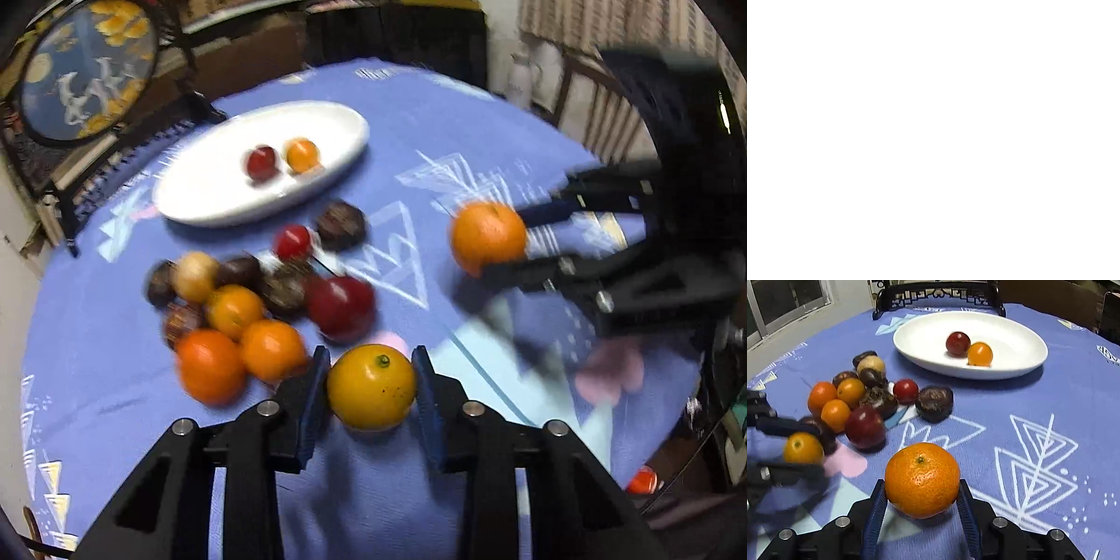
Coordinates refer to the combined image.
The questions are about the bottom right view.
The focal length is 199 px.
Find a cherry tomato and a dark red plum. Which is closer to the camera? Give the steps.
Cherry tomato: at (905, 390), depth ≈ 21.8 cm
Dark red plum: at (865, 426), depth ≈ 17.2 cm
Comparison: 17.2 < 21.8
Closer to the camera: dark red plum
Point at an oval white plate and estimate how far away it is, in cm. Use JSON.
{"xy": [1017, 356], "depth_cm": 27.7}
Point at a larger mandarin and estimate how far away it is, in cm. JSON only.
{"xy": [921, 479], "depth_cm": 10.0}
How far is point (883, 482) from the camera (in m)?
0.114
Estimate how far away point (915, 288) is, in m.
0.487
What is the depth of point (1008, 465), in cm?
16.4
